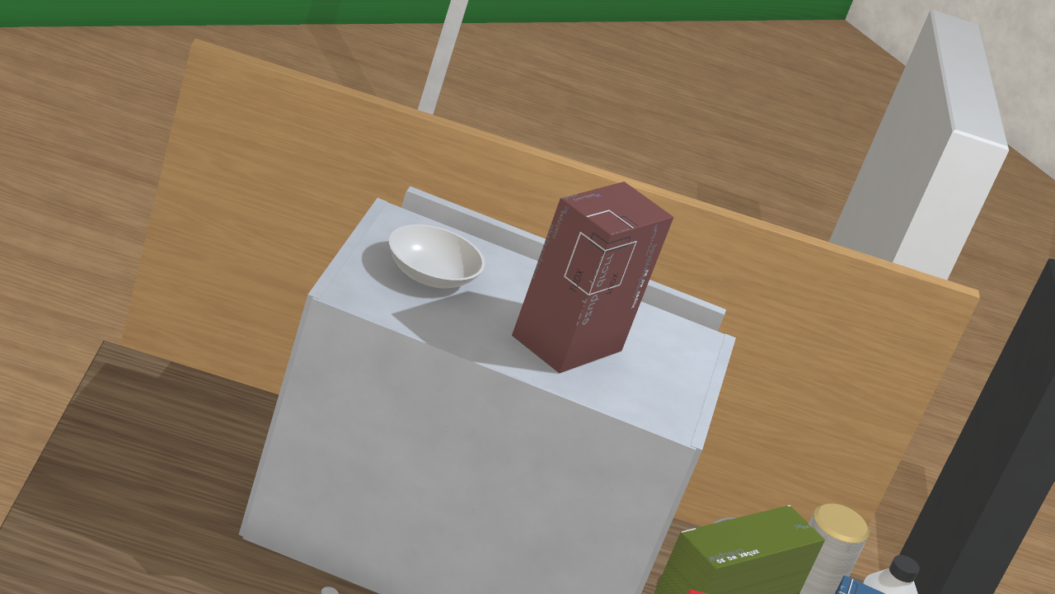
need distance the bowl at pixel (435, 256) to the box at pixel (591, 275) -> 0.7 feet
I want to know how far the bowl at pixel (435, 256) is from the camera. -> 6.9 feet
Is the box at pixel (591, 275) nearer to the camera than the spot at pixel (848, 557), or the other way round? -> the box at pixel (591, 275)
Which is further into the scene, the spot at pixel (215, 547) or the spot at pixel (124, 277)? -> the spot at pixel (124, 277)
I need to know if the spot at pixel (322, 15) is closer than 20 feet to the camera. Answer yes or no. -> yes
The spot at pixel (899, 586) — depth? -> 7.3 feet
